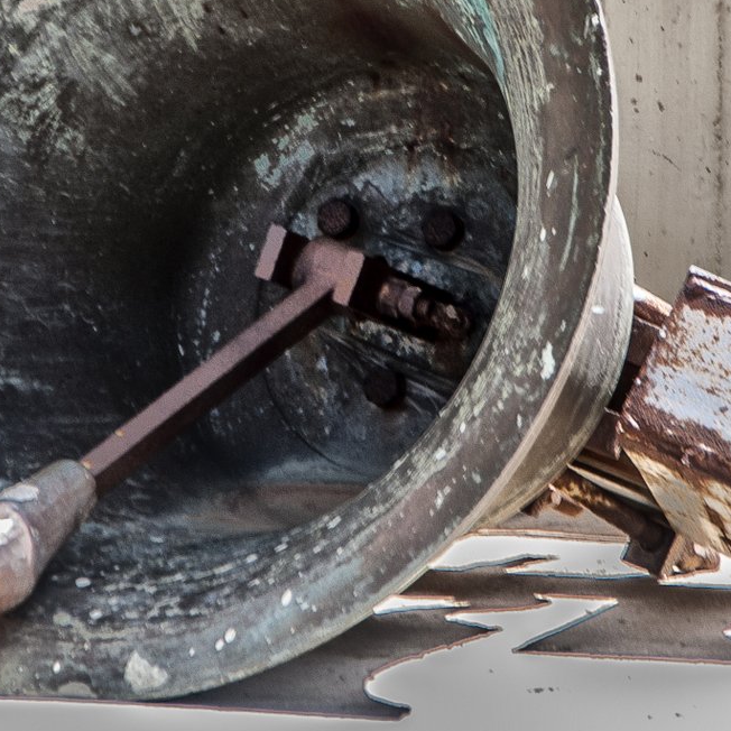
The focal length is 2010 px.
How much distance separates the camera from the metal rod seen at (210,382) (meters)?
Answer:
roughly 1.69 meters
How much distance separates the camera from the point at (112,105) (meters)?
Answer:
roughly 1.94 meters
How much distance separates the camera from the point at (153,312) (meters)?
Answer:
roughly 2.06 meters
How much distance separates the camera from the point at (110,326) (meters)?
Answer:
roughly 1.99 meters
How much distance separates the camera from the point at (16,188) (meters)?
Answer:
roughly 1.88 meters
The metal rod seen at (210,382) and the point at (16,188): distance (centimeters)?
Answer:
roughly 31 centimeters
